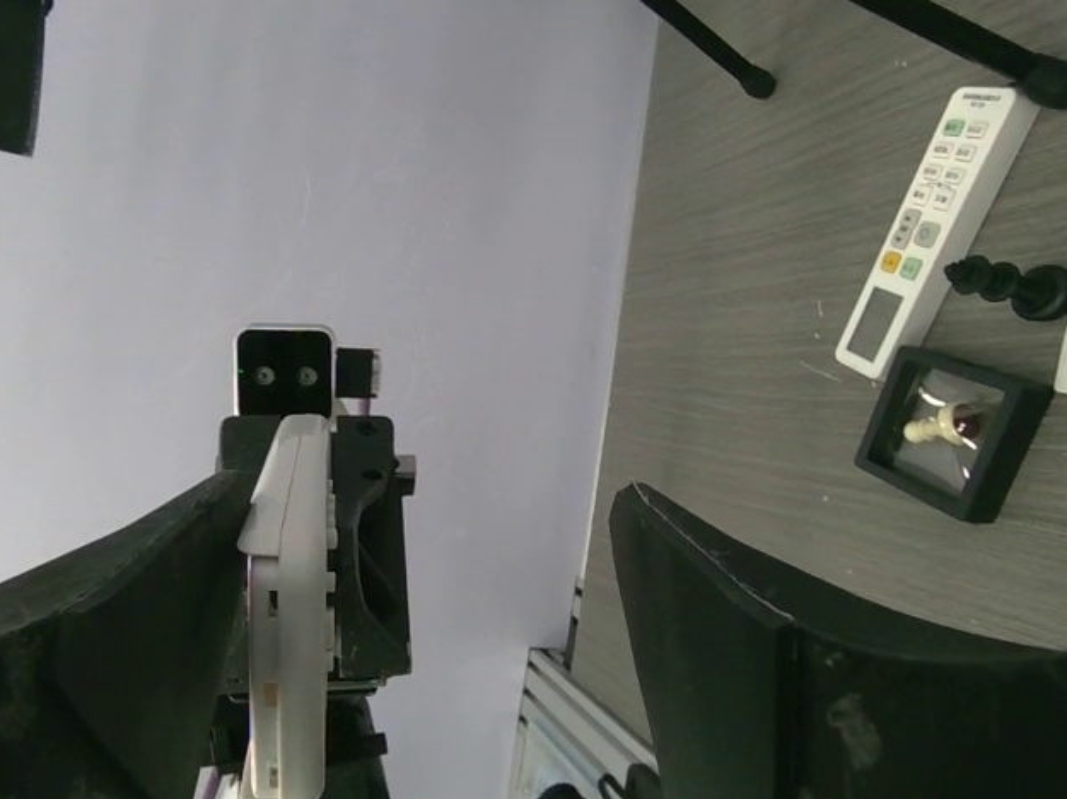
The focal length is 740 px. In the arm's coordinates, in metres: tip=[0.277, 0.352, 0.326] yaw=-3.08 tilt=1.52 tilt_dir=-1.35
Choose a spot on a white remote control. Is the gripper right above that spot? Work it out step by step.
White remote control: at (987, 120)
Spot straight below the gripper: right of the image
Gap right in the image ≈ -0.009 m
Gap up in the image ≈ 0.239 m
Image right, in the arm's axes = (cos(yaw), sin(yaw)) = (cos(-3.08), sin(-3.08)) = (-0.998, -0.062)
Image up, in the arm's axes = (-sin(yaw), cos(yaw)) = (0.062, -0.998)
Move = gap right * image right + gap up * image up = -0.009 * (-0.998, -0.062) + 0.239 * (0.062, -0.998) = (0.024, -0.238) m
Goal = tip + move = (0.277, 0.352) + (0.024, -0.238) = (0.301, 0.114) m
Distance to move = sqrt(0.024^2 + (-0.238)^2) = 0.239 m
Lined up (within 0.02 m)? 0.239 >= 0.02, so no
